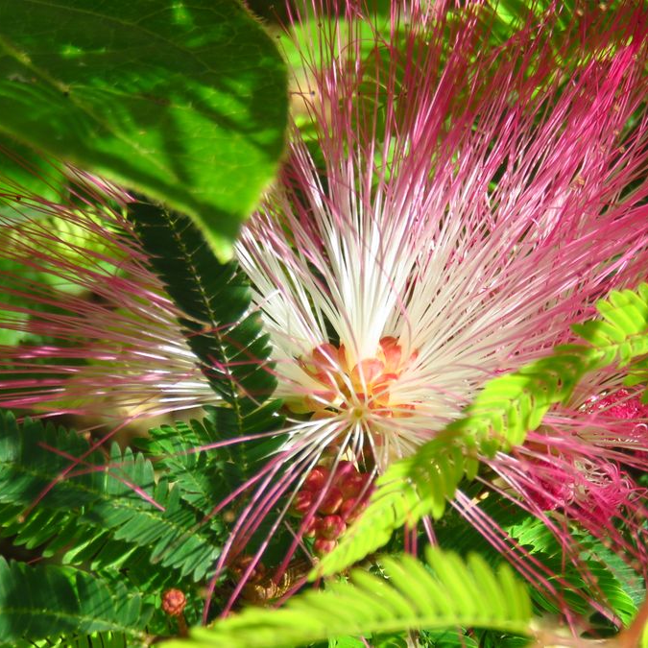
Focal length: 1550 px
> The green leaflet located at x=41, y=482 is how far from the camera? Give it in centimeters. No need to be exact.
~16 cm
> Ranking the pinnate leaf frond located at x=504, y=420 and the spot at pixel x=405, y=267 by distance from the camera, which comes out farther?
the spot at pixel x=405, y=267
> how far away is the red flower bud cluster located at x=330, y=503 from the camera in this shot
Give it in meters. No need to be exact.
~0.16 m
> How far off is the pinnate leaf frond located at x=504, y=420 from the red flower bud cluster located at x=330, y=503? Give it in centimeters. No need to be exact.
~3 cm
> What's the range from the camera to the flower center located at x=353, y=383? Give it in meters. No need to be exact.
~0.17 m
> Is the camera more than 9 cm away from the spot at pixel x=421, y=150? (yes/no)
yes
